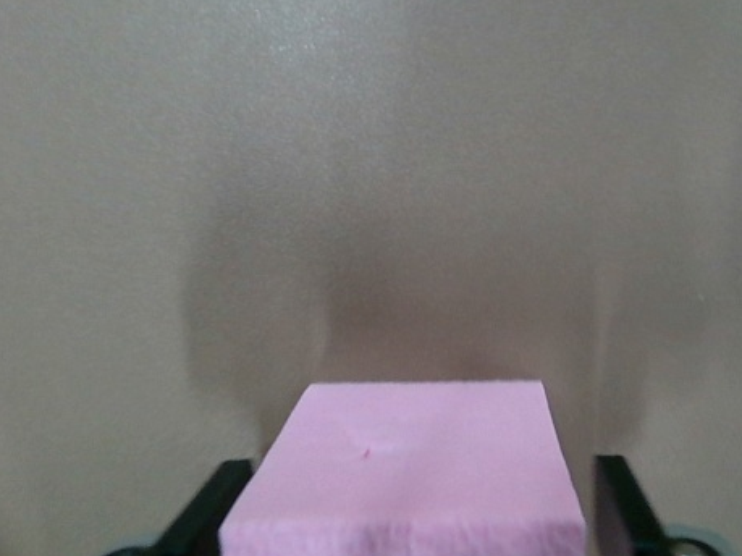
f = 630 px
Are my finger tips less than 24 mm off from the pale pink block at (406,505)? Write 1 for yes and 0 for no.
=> 0
